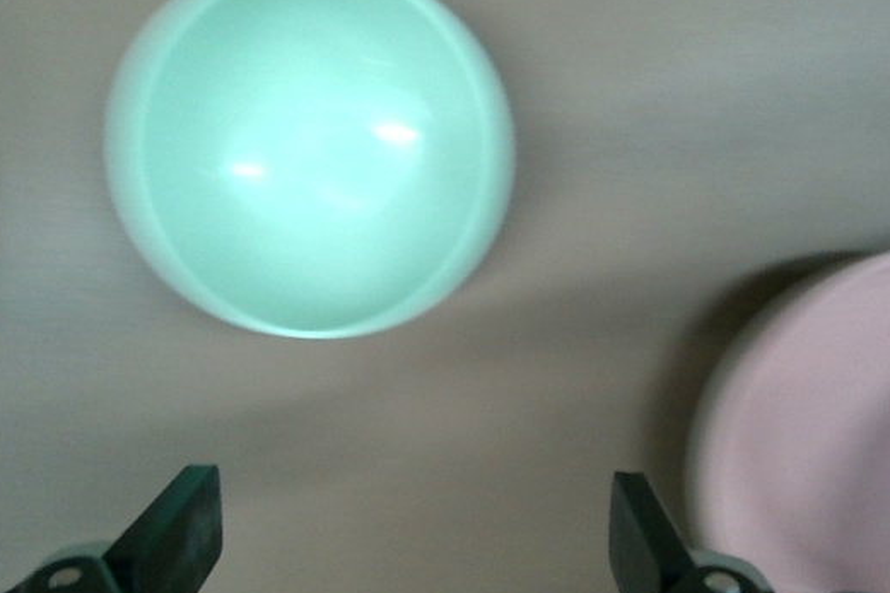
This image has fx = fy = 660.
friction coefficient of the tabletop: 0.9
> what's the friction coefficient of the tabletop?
0.9
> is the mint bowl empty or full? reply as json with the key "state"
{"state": "empty"}
> need to line the fingers up with the green bowl at (313, 147), which way, left or right?
Left
> From the tips of the fingers, how far forward along the approach axis is the pink plate at (882, 438)?
About 5.5 inches
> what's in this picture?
a shiny mint green bowl and part of a pale pink round dish sit on a greyish surface, with two dark gripper fingers at the bottom edge.
> which way in the cam pic up or down so the jaws face the green bowl at (313, 147)
Up
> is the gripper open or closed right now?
it's open
